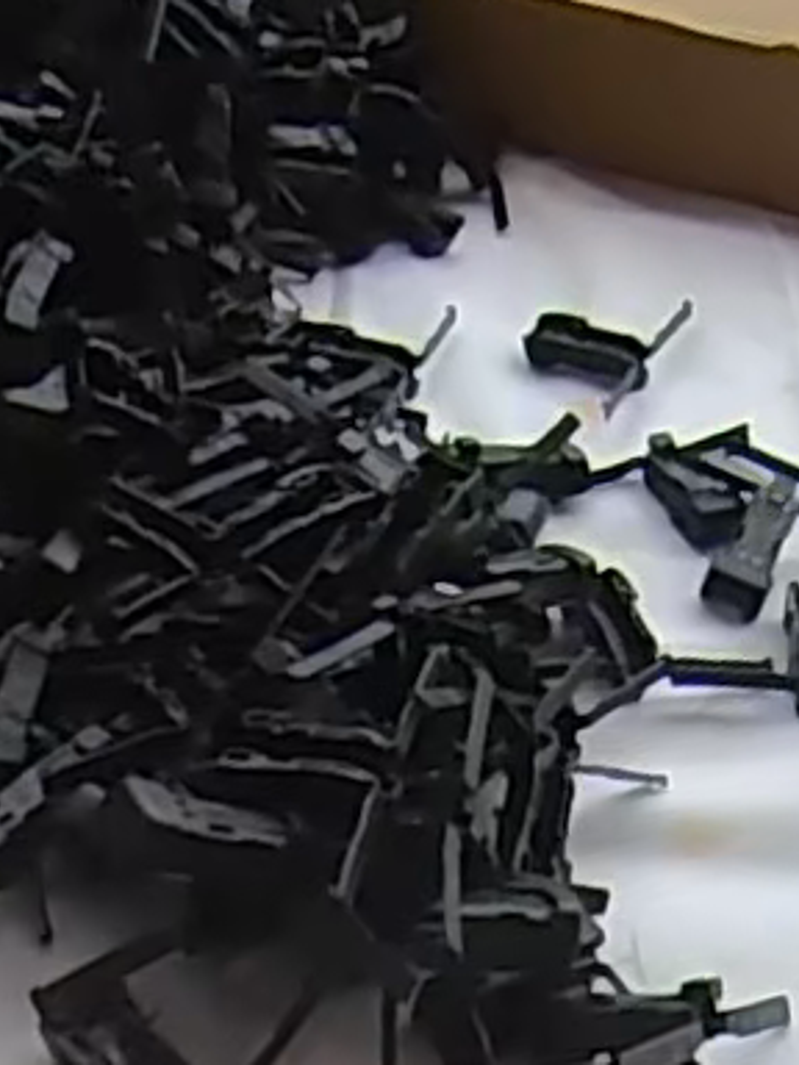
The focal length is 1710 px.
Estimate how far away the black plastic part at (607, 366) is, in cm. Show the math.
Edge pixels: (522, 338), (673, 338)
Real size ~ 5.7 cm
Apparent size = 673 - 522 = 151 px
Depth = focal length * real size / apparent size = 1710 * 5.7 / 151 = 64.5 cm
